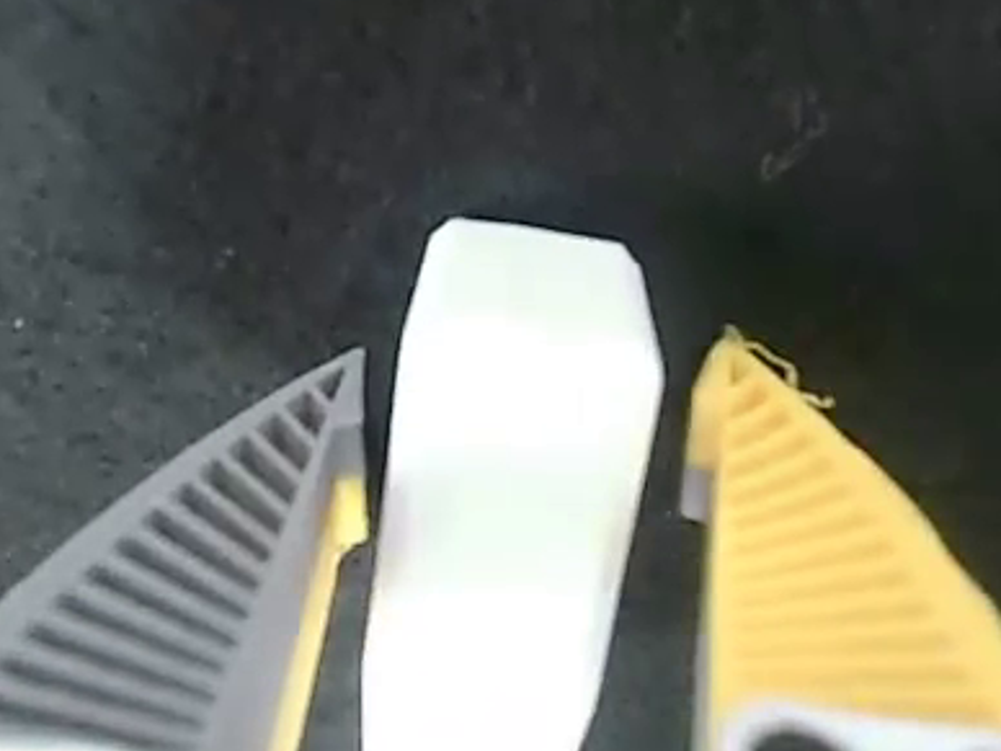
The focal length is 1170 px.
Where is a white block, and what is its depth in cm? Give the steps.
Position in the image: (530, 375)
Opposite edges: (384, 502), (629, 543)
Size in pixels = √((629 - 384)² + (543 - 502)²) = 248 px
Physical size ≈ 2.2 cm
Distance = focal length · physical size / size in pixels = 1170 · 2.2 / 248 = 10.4 cm
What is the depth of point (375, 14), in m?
0.114
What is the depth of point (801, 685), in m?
0.084
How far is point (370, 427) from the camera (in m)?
0.125
